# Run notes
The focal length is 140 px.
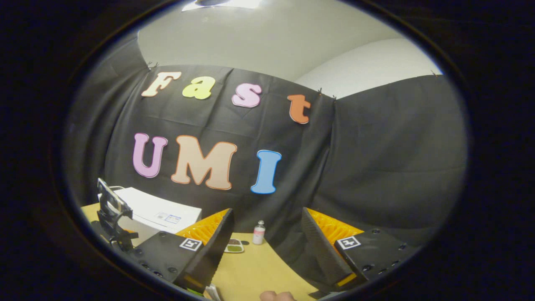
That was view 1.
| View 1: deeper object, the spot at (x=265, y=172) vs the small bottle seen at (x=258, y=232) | the spot at (x=265, y=172) |
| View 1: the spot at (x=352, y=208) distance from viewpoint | 0.628 m |
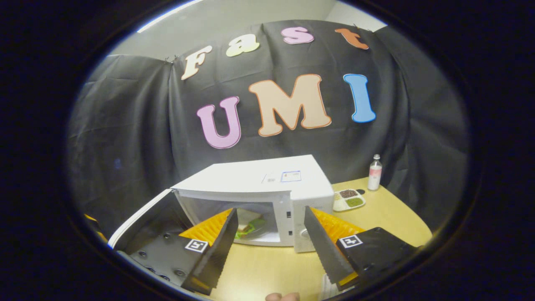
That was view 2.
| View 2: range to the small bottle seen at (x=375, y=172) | 0.480 m |
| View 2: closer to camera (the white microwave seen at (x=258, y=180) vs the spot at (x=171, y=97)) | the white microwave seen at (x=258, y=180) |
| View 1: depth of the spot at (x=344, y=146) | 0.869 m |
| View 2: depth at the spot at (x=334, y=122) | 0.615 m |
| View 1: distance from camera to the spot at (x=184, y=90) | 0.727 m |
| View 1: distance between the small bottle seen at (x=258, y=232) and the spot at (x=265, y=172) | 0.435 m |
